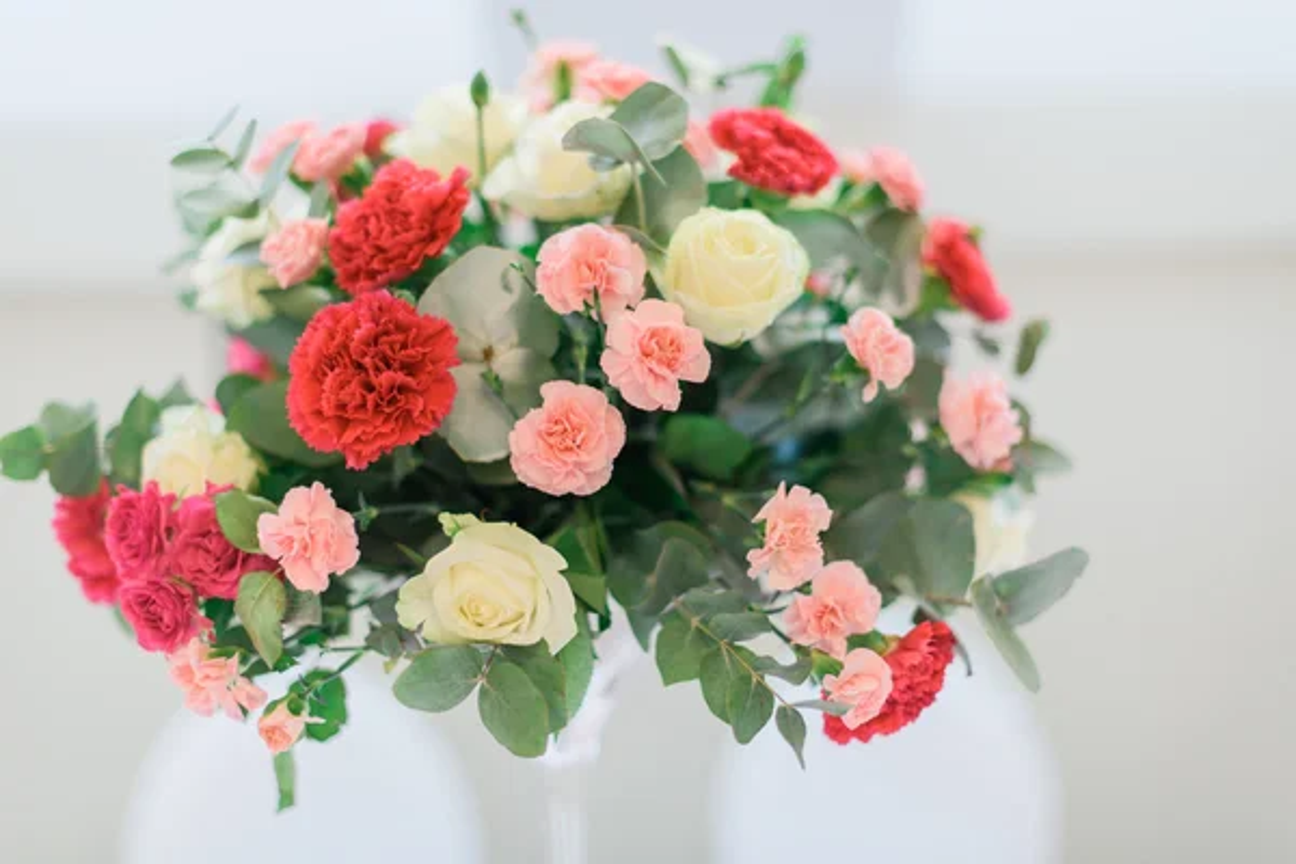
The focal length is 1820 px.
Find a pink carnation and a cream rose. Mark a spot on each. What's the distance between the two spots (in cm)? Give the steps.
Pink carnation: at (567, 441), depth ≈ 68.0 cm
Cream rose: at (491, 590), depth ≈ 68.3 cm
Difference in the image plane ≈ 6.3 cm
Depth difference = 68.3 - 68.0 = 0.3 cm
Distance = √(difference in the image plane² + depth difference²) = √(6.3² + 0.3²) = 6.3 cm
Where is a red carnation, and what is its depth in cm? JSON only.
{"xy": [370, 376], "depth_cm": 67.6}
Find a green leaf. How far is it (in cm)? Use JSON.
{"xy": [273, 426], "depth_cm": 76.2}
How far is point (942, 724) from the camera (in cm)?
94.6
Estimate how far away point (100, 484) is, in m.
0.808
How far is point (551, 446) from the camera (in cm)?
68.1
